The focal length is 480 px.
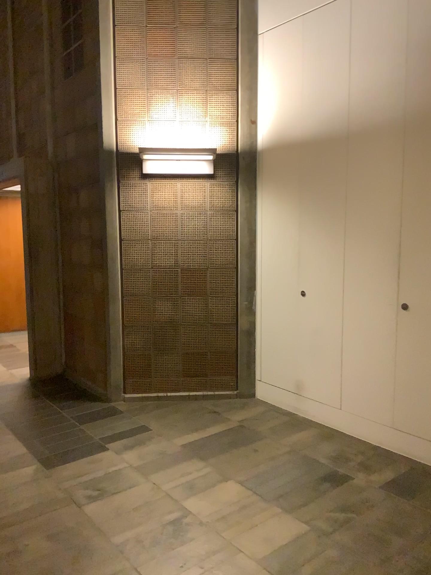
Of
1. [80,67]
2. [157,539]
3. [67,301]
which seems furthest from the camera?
[67,301]

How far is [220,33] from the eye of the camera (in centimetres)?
402

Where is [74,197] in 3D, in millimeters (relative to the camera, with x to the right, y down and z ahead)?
(-1364, -810, 4633)

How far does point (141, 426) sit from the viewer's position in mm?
3701

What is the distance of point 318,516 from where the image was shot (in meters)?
2.53

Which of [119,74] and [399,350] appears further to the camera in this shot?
[119,74]

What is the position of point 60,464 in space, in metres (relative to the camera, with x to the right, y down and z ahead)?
(-1.00, 1.19, 3.09)

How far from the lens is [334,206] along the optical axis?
11.7ft

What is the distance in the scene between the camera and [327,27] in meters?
3.49

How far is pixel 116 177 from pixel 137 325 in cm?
130

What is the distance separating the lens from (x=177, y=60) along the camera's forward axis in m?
4.01

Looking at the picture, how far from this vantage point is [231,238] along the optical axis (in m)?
4.23

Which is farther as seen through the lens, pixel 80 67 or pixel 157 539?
pixel 80 67

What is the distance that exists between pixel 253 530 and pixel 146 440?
4.14 feet

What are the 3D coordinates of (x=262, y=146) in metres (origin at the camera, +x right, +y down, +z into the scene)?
(0.41, -1.16, 4.09)

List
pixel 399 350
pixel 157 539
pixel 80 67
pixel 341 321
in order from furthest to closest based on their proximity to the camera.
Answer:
pixel 80 67
pixel 341 321
pixel 399 350
pixel 157 539

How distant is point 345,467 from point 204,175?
2538mm

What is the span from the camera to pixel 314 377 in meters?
3.81

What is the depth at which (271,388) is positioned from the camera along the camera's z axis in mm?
4191

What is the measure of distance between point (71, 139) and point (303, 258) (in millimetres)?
2483

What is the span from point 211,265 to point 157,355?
941 millimetres

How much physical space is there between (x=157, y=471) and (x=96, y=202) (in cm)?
246

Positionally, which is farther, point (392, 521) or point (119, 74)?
point (119, 74)
